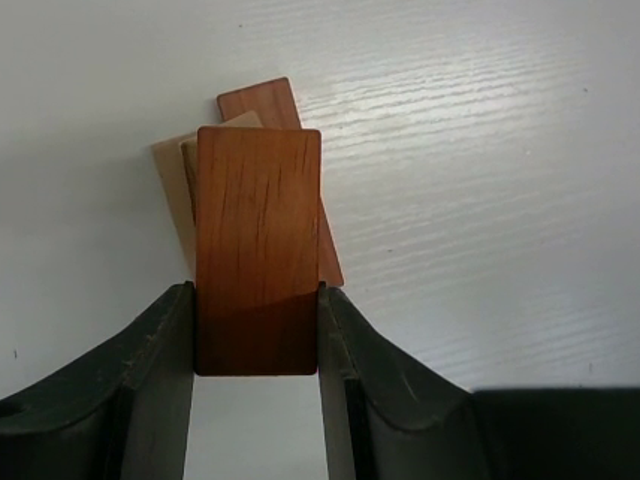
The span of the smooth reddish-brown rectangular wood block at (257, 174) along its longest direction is 59 millimeters.
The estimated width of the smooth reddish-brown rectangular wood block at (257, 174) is 29 millimeters.
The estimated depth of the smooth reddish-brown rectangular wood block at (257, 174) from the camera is 139 millimeters.
